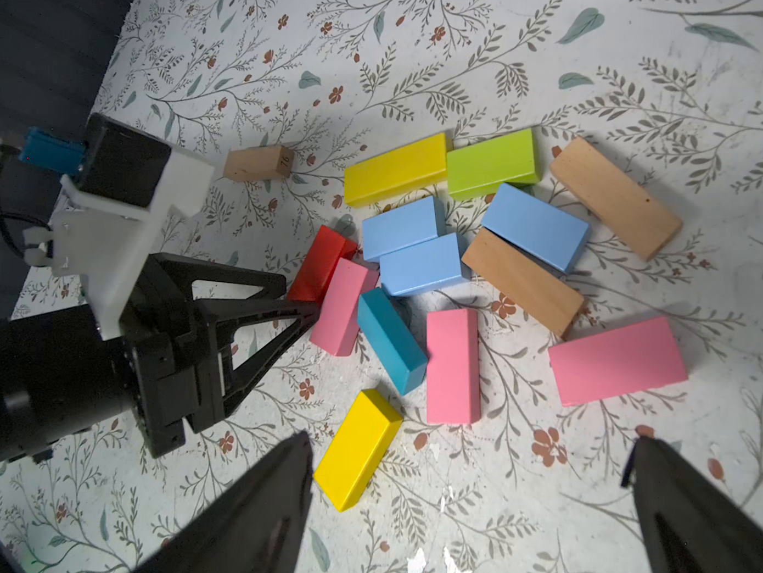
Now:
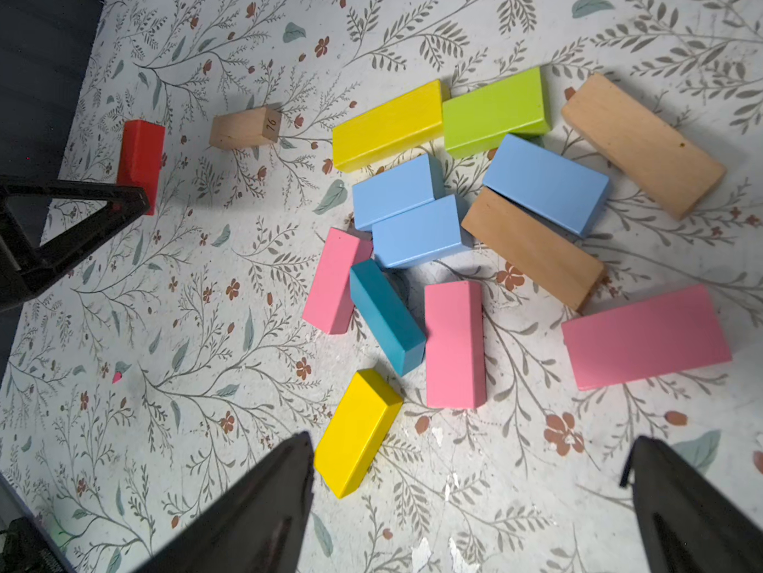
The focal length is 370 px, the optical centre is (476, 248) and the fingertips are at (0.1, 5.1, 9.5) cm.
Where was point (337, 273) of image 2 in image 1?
[346, 299]
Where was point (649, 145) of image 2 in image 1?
[621, 198]
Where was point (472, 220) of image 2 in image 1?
[471, 256]
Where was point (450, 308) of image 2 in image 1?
[450, 333]
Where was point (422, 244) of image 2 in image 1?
[425, 276]
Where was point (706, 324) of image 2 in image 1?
[668, 350]
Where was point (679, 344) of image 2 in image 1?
[646, 366]
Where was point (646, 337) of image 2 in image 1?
[620, 360]
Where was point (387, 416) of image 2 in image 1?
[389, 432]
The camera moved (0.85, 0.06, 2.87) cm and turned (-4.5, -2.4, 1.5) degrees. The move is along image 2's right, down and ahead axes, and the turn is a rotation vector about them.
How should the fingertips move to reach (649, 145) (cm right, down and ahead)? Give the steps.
Same point in image 1: (621, 198)
Lens distortion: small, but non-square pixels can throw off triangulation
Depth: about 16.6 cm
Right of the camera: about 7.8 cm
Down from the camera: about -4.3 cm
Offset = (right, down, depth) - fingertips = (7.8, -4.3, 16.6) - (0.1, 5.1, 9.5) = (7.7, -9.4, 7.1) cm
Between the fingers? no
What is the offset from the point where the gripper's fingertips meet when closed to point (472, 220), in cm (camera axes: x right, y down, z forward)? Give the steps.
Same point in image 1: (471, 256)
Lens distortion: small
Corrected for the turn = (471, 256) rotated by (4.5, 2.4, -1.5) degrees = (486, 227)
Disparity in x = 486 - 472 = 14 px
Pixels from centre = 486 - 476 = 10 px
Depth = (focal length * move right - pixels from centre * move ahead) / disparity = (370 * 0.85 - 10 * 2.87) / 14 = (314.5 - 28.7) / 14 = 285.8 / 14 = 20.4 cm
Right of the camera = (x - centre x) * depth / focal length = (472 - 476) * 20.4 / 370 = -0.2 cm
Down from the camera = (y - centre y) * depth / focal length = (220 - 248) * 20.4 / 370 = -1.5 cm
Offset = (right, down, depth) - fingertips = (-0.2, -1.5, 20.4) - (0.1, 5.1, 9.5) = (-0.3, -6.6, 10.9) cm
Between the fingers? no
